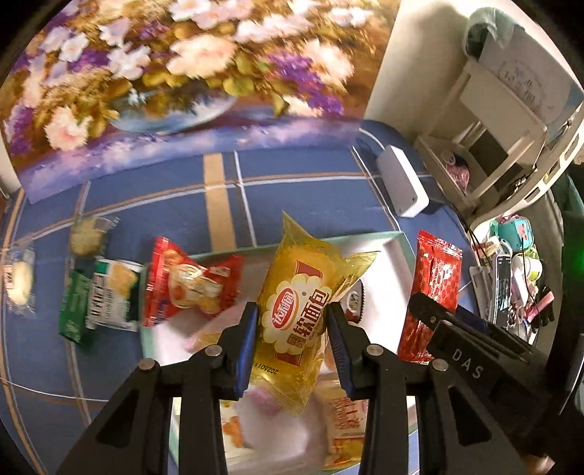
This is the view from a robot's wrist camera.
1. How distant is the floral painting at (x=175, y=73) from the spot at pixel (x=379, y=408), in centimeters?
31.7cm
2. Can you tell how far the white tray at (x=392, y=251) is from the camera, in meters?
0.269m
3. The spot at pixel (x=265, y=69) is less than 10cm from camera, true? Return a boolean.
false
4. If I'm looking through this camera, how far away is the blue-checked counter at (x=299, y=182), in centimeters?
29.0cm
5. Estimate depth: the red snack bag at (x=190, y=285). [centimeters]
15.6cm
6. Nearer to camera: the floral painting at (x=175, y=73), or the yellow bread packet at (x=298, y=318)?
the yellow bread packet
